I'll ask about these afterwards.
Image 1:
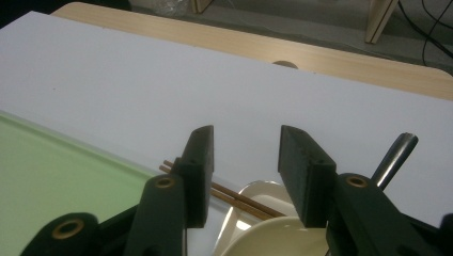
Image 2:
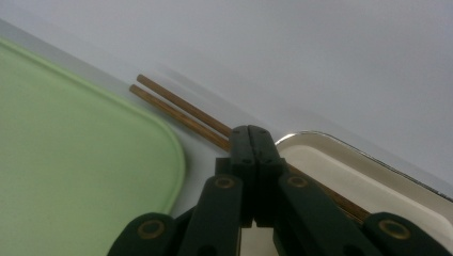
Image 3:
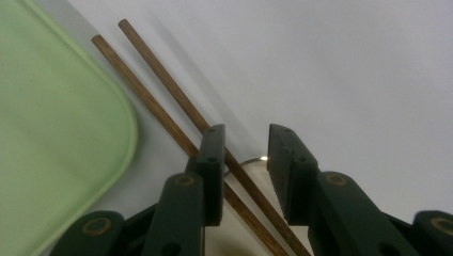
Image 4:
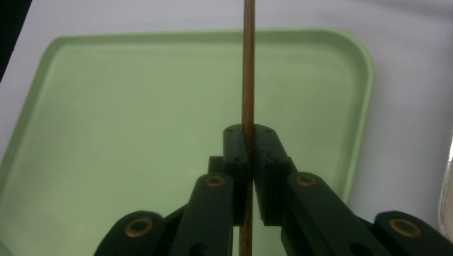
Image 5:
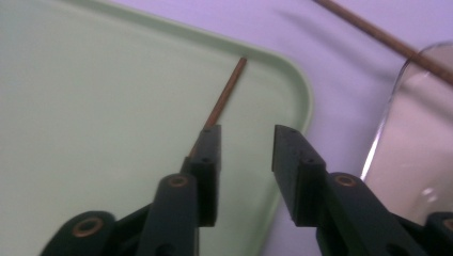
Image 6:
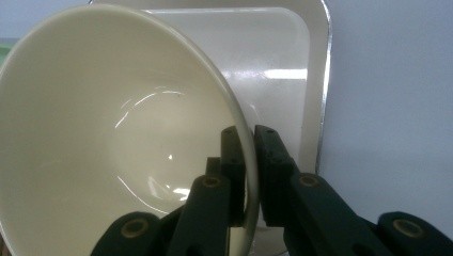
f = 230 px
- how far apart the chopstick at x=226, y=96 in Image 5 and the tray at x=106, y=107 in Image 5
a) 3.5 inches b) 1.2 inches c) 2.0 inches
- a
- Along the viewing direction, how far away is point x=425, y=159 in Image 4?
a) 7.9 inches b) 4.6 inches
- b
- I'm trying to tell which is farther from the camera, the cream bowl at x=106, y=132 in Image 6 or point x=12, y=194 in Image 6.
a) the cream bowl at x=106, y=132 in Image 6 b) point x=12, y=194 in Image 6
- a
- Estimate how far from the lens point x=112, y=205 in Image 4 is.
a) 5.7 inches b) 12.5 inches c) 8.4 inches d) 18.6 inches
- c
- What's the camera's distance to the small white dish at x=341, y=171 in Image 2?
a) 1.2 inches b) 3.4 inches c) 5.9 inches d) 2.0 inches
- c
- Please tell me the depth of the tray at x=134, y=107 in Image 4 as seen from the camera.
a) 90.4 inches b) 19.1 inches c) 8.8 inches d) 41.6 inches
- c
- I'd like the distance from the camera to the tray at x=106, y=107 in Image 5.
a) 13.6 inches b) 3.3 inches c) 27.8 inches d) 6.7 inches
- d
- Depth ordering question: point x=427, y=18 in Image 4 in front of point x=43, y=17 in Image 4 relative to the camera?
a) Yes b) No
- a
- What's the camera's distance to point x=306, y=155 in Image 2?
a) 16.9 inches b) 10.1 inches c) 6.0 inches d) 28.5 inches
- c
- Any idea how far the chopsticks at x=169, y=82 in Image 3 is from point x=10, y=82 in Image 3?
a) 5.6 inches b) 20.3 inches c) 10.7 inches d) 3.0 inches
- d
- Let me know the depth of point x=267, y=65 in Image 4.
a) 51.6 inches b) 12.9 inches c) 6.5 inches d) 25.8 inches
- c
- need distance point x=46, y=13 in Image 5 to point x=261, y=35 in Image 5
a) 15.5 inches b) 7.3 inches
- b
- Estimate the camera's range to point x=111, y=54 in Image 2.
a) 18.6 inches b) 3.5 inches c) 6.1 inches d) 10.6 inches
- c
